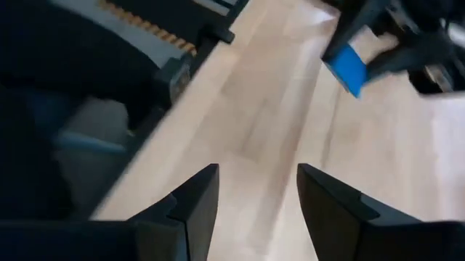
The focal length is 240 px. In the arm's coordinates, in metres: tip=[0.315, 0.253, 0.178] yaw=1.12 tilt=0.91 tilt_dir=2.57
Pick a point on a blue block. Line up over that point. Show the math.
Blue block: at (347, 67)
Spot straight below the gripper: (217, 231)
Error right in the picture: about 0.085 m
Error up in the picture: about 0.104 m
Picture right, in the arm's axes = (cos(yaw), sin(yaw)) = (cos(1.12), sin(1.12)) = (0.436, 0.900)
Picture up, in the arm's axes = (-sin(yaw), cos(yaw)) = (-0.900, 0.436)
Move = error right * picture right + error up * picture up = 0.085 * (0.436, 0.900) + 0.104 * (-0.900, 0.436) = (-0.057, 0.122) m
Goal = tip + move = (0.315, 0.253) + (-0.057, 0.122) = (0.258, 0.375) m
Length of the move = sqrt((-0.057)^2 + 0.122^2) = 0.135 m
Lined up before the move (within 0.02 m)? 0.135 >= 0.02, so no
